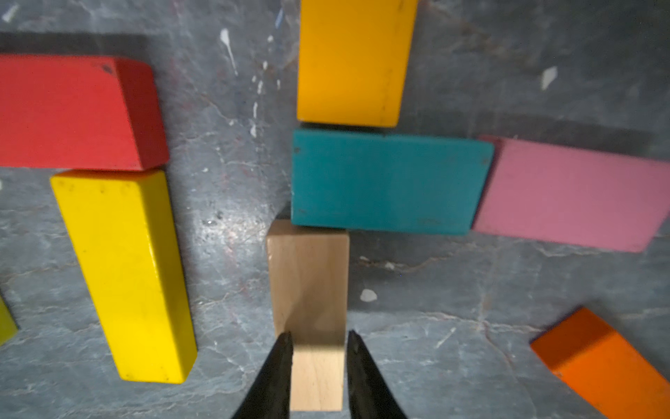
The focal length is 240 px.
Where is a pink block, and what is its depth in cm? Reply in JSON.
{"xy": [559, 194], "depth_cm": 7.5}
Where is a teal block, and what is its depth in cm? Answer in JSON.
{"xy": [406, 184], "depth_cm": 7.4}
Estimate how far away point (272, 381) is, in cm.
6.7
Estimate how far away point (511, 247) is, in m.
0.10
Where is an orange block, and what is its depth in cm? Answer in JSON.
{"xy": [582, 350], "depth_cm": 10.1}
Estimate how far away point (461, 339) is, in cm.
11.6
